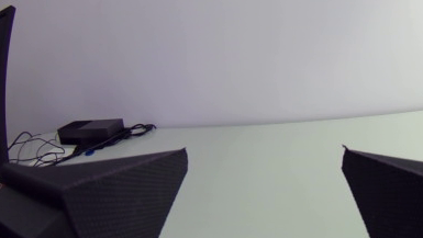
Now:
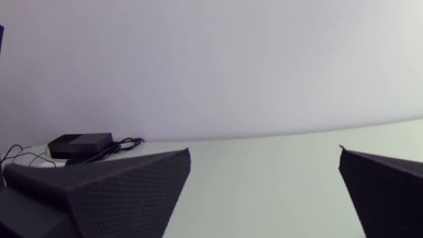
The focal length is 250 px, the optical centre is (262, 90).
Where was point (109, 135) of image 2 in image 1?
[120, 121]
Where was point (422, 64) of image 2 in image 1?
out of view
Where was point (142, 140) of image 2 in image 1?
[153, 127]
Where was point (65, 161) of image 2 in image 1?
[74, 147]
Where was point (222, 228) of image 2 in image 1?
[229, 211]
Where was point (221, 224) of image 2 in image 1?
[228, 207]
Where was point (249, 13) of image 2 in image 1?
out of view
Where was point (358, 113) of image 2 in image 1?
[371, 102]
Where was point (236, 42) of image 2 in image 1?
[249, 28]
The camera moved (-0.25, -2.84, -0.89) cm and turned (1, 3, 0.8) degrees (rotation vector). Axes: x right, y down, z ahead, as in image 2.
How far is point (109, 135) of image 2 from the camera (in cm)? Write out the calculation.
Same point in image 1: (120, 121)
Lens distortion: too large to triangulate
Depth by eye ≈ 72.0 cm
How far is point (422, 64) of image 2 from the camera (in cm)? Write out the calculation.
Same point in image 1: out of view, so can't triangulate
Depth by eye ≈ 77.9 cm
